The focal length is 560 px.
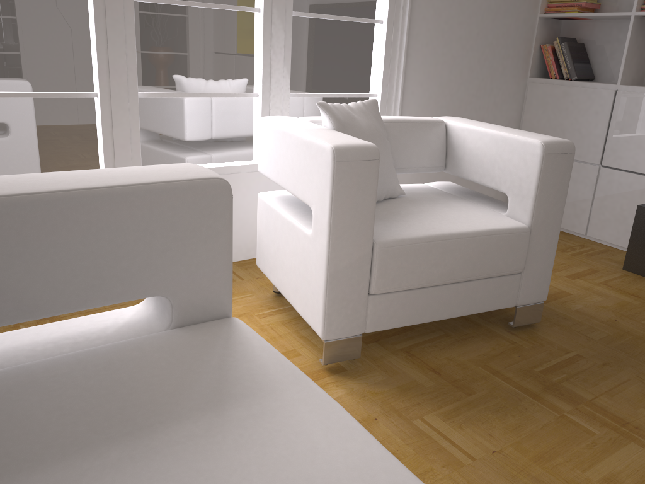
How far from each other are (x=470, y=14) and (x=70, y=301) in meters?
3.18

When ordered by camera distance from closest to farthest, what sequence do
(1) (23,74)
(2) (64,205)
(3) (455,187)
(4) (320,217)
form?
(2) (64,205) → (4) (320,217) → (1) (23,74) → (3) (455,187)

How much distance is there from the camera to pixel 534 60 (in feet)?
13.1

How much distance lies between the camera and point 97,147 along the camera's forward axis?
253 cm

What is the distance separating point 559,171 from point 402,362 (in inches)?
38.9

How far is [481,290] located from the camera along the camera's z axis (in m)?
2.27

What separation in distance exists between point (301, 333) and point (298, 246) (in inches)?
16.3

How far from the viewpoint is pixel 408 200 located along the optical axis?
98.8 inches

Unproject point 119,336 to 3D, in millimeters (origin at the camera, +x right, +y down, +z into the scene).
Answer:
(-450, 237, 1241)

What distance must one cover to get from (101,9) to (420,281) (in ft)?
5.67

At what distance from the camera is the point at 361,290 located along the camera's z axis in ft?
6.60

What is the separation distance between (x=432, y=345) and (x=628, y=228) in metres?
2.01

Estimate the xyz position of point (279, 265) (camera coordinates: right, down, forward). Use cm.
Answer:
(-18, 15, 236)

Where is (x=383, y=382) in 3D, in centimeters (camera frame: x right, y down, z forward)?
(22, 55, 201)

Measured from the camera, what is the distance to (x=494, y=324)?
250 cm

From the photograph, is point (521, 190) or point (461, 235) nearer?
point (461, 235)

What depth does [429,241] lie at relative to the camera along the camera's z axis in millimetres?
2062

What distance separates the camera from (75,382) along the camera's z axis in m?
1.03

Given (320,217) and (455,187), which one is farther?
(455,187)

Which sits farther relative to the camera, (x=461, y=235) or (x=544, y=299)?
(x=544, y=299)

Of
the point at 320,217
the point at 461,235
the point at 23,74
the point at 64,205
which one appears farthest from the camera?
the point at 23,74

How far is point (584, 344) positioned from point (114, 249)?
202 cm

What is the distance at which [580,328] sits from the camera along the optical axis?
2517 mm
